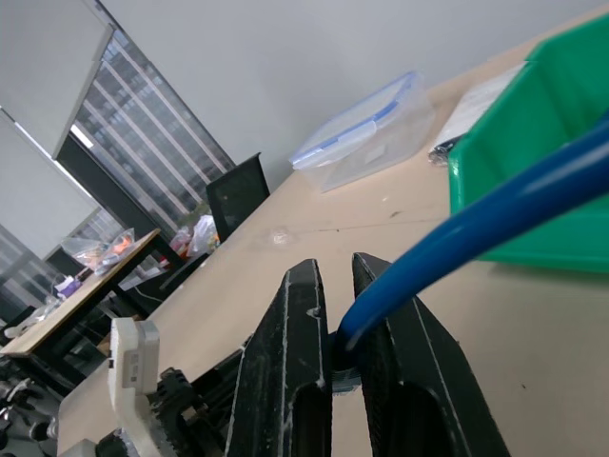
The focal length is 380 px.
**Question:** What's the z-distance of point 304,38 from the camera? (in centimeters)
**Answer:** It's 81.9 cm away.

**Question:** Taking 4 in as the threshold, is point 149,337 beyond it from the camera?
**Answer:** yes

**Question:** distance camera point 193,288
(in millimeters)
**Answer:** It's about 624 mm away.

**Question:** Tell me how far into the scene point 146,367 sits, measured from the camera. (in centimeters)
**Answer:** Its depth is about 19.5 cm.

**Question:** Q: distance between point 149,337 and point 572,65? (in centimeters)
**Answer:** Just about 31.0 cm.

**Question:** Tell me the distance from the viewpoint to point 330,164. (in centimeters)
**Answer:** Its depth is about 50.4 cm.

